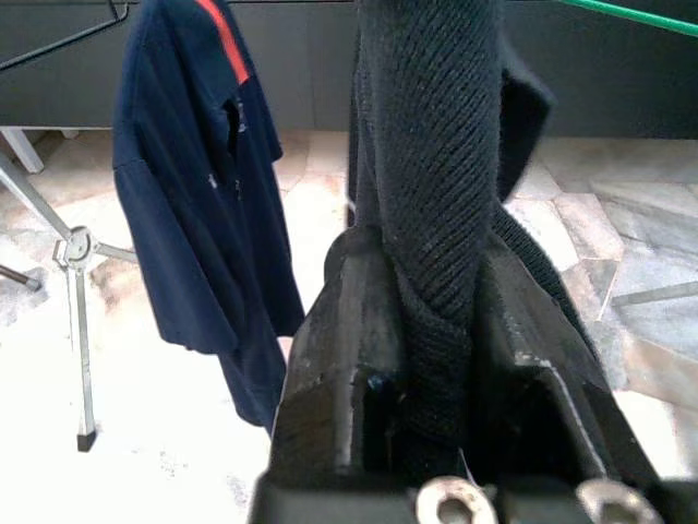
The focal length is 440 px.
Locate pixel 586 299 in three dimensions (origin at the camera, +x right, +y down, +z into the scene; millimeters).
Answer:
(570, 111, 1054)

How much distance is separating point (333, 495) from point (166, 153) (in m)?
0.359

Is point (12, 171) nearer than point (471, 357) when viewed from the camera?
No

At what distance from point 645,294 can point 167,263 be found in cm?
108.0

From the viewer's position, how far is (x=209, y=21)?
0.401 meters

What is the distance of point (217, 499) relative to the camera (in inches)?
29.93

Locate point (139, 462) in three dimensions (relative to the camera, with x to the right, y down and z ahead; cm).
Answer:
(-39.0, 38.8, 80.9)

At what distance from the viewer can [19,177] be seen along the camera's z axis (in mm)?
698

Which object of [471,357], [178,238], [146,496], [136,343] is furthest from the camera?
[136,343]

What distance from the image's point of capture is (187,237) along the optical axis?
0.381 m

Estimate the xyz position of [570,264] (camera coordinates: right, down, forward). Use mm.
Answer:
(575, 29, 1138)

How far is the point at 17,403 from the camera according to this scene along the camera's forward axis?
35.50 inches

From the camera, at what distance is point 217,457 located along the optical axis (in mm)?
810

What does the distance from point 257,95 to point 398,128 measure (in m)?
0.497

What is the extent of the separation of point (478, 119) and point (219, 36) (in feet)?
1.399

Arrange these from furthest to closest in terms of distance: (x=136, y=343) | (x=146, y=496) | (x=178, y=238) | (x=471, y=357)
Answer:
1. (x=136, y=343)
2. (x=146, y=496)
3. (x=178, y=238)
4. (x=471, y=357)

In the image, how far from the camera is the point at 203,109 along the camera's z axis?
0.412 metres

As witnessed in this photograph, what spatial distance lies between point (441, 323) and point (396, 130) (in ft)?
0.092

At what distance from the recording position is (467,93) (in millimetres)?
59

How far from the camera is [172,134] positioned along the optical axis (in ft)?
1.204

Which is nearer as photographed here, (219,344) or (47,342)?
(219,344)

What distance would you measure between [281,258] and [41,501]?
0.622 m

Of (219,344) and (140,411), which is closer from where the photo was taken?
(219,344)
